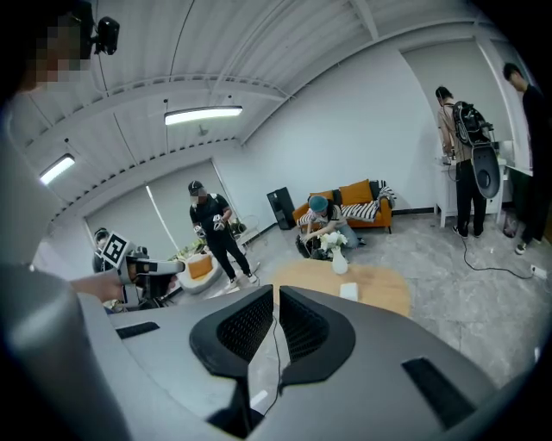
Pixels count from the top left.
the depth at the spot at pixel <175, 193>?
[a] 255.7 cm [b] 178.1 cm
a
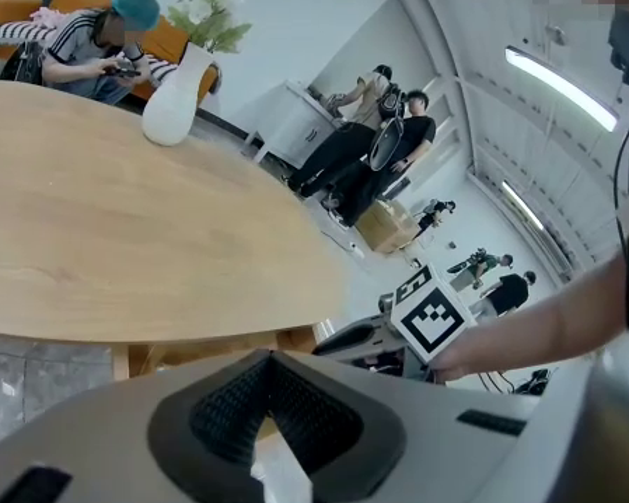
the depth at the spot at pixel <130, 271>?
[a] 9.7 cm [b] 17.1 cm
b
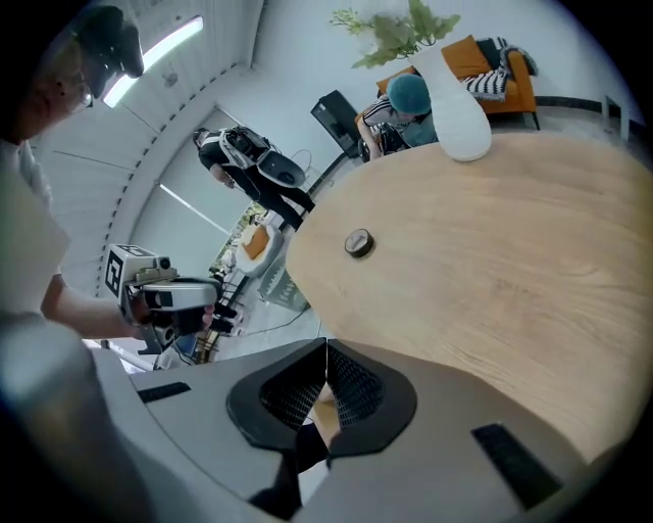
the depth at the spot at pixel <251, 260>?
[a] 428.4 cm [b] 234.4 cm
b
